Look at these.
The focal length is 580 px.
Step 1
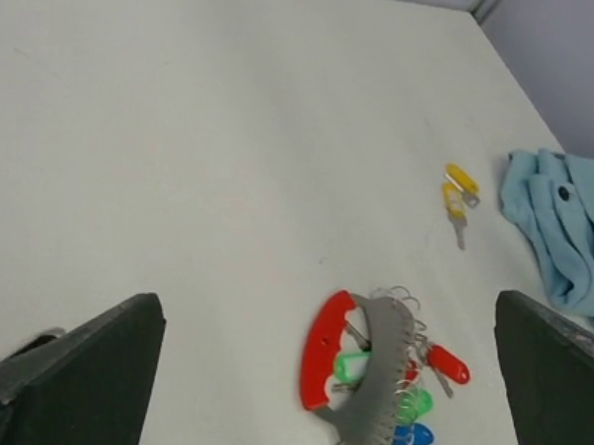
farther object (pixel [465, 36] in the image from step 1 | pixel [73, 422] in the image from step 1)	Pixel [465, 36] in the image from step 1.
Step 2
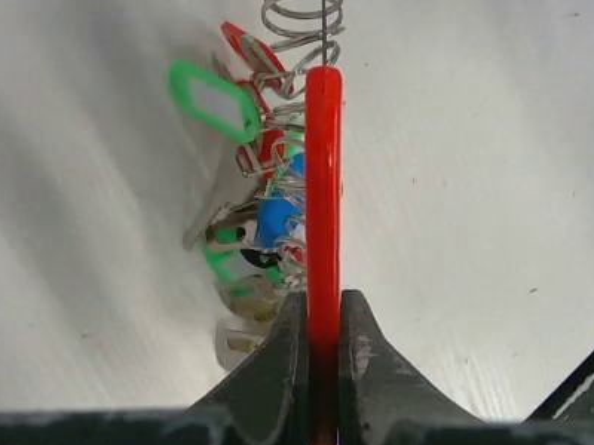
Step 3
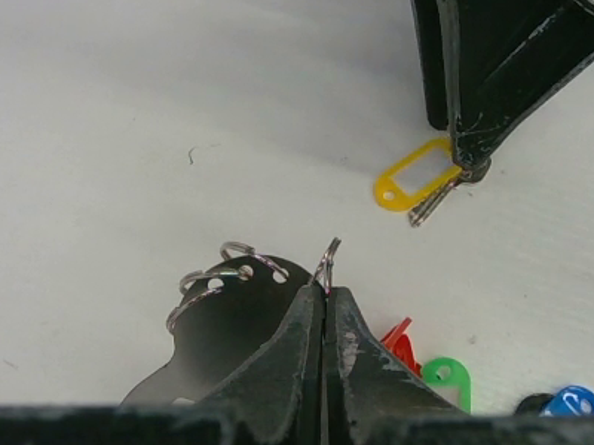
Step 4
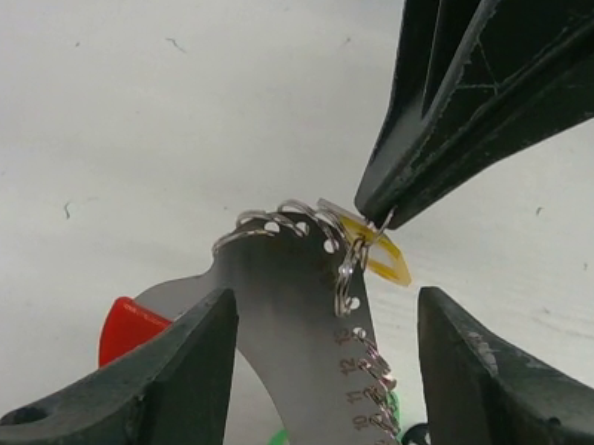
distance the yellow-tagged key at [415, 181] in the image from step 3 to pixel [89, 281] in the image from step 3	0.155 meters.
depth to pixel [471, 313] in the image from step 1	0.571 meters.
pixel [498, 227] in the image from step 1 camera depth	0.665 meters.
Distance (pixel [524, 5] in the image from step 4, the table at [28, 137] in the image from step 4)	0.286 meters.
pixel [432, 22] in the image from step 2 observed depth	0.286 meters.
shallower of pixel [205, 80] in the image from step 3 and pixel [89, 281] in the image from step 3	Pixel [89, 281] in the image from step 3.
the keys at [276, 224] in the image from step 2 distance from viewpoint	0.226 meters.
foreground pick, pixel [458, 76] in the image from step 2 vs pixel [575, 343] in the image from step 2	Pixel [458, 76] in the image from step 2.
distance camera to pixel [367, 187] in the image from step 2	0.275 meters.
